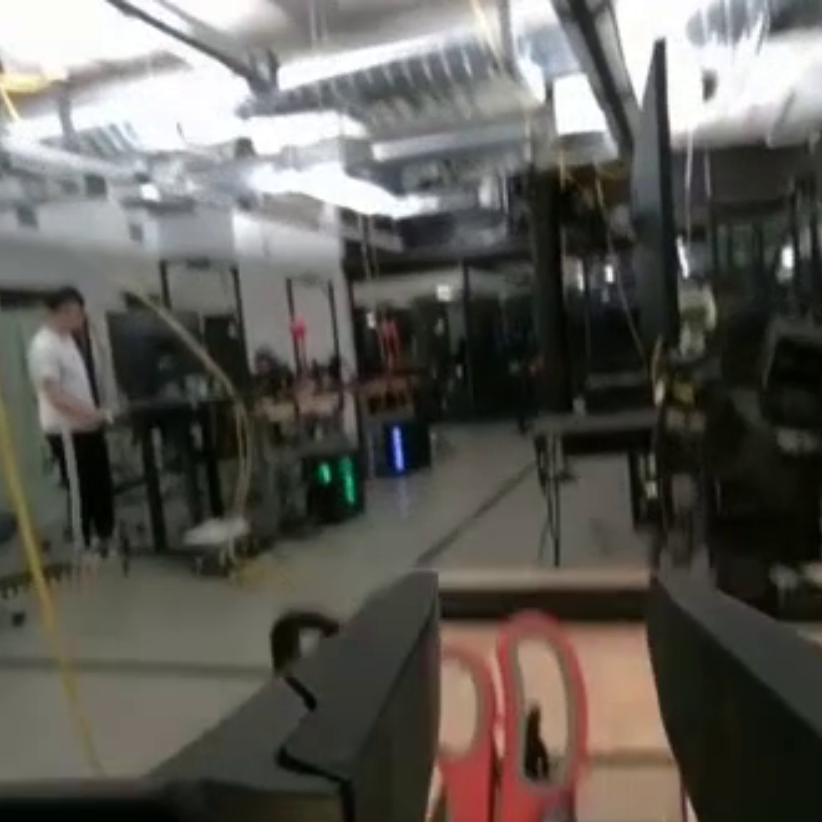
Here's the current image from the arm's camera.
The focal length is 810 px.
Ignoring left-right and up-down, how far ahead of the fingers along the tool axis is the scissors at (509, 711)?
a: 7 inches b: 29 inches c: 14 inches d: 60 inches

a

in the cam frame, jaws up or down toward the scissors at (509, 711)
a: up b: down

b

